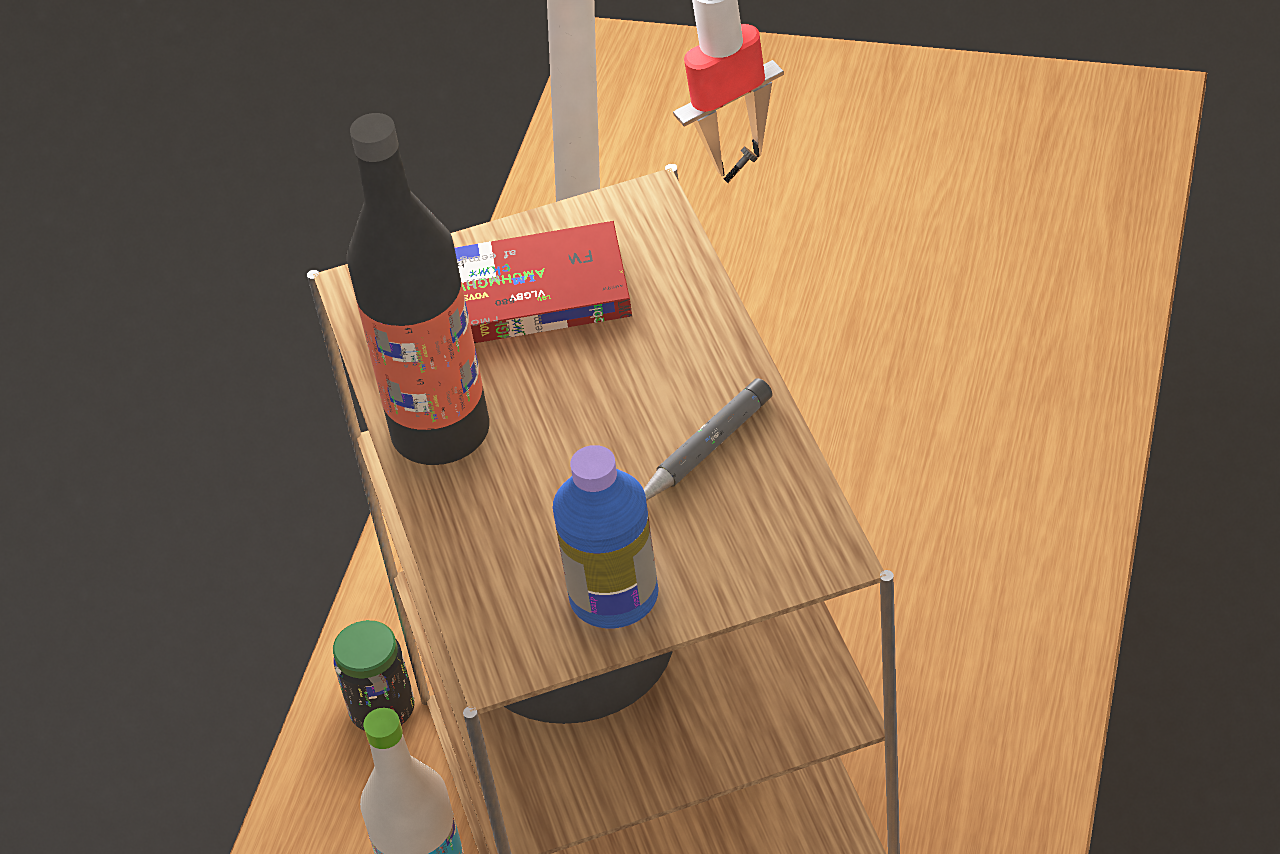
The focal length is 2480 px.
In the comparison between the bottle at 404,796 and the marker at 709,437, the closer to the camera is the marker.
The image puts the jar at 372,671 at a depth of 2.34 meters.
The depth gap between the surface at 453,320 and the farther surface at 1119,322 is 0.93 meters.
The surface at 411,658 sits 2.38 meters from the camera.
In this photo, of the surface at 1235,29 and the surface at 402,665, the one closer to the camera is the surface at 402,665.
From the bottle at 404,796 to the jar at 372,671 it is 0.26 meters.
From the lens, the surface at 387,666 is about 2.35 meters away.
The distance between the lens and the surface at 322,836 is 2.35 meters.
